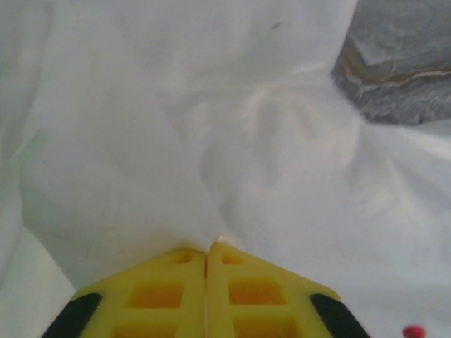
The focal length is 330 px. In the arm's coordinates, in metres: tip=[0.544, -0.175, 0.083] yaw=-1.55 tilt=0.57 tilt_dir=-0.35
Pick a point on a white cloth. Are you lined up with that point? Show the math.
White cloth: pixel (180, 106)
Spot straight below the gripper: (178, 226)
Error right in the picture ≈ 0.001 m
Error up in the picture ≈ 0.054 m
Picture right, in the arm's axes = (cos(yaw), sin(yaw)) = (cos(-1.55), sin(-1.55)) = (0.021, -1.000)
Picture up, in the arm's axes = (-sin(yaw), cos(yaw)) = (1.000, 0.021)
Move = error right × picture right + error up × picture up = 0.001 × (0.021, -1.000) + 0.054 × (1.000, 0.021) = (0.054, 0.000) m
Goal = tip + move = (0.544, -0.175) + (0.054, 0.000) = (0.598, -0.175) m
Length of the move = √(0.054² + 0.000²) = 0.054 m
Lined up (within 0.02 m)? 0.054 ≥ 0.02, so no
